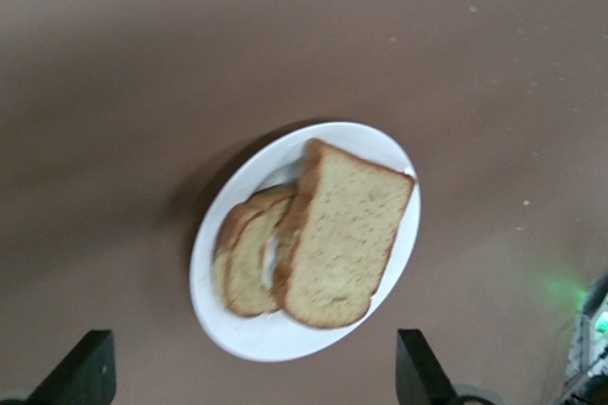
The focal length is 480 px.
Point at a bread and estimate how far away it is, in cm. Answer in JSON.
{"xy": [336, 233], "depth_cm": 37.8}
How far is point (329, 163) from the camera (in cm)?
36.6
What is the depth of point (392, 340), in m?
0.551
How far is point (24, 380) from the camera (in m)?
0.348
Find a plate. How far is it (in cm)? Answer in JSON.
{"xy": [267, 337], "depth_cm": 42.6}
